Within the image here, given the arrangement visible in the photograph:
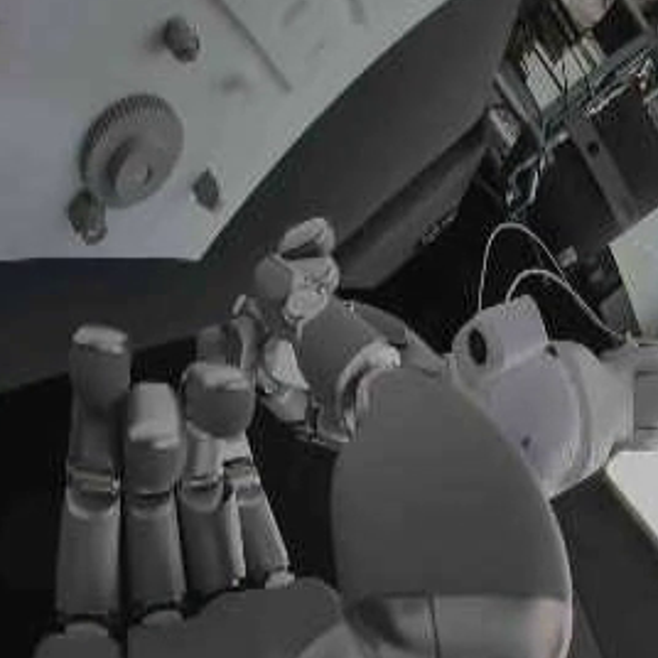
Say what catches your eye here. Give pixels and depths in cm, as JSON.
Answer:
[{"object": "small grey toothed gear", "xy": [133, 148], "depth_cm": 14.6}]

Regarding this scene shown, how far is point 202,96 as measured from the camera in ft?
0.58

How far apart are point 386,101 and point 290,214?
0.17 m

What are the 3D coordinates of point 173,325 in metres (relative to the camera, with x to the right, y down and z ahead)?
(-0.220, -0.009, 0.438)

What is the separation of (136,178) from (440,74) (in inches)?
14.49

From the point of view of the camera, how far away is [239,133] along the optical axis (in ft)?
0.75

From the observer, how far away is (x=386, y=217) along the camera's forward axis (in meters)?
1.05

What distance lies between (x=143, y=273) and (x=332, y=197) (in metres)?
0.30

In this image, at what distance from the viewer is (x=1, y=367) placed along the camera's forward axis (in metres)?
0.19

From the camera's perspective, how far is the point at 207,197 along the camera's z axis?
23.2 cm

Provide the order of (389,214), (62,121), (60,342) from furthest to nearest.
1. (389,214)
2. (60,342)
3. (62,121)

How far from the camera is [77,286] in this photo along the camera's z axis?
0.703 feet

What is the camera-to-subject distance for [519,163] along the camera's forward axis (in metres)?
1.17

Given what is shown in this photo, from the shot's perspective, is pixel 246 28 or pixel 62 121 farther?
pixel 246 28

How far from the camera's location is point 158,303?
35.1 cm

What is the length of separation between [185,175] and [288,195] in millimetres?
175

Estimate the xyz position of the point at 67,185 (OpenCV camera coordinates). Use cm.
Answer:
(-14.1, -7.0, 14.2)

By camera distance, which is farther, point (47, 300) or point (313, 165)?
point (313, 165)
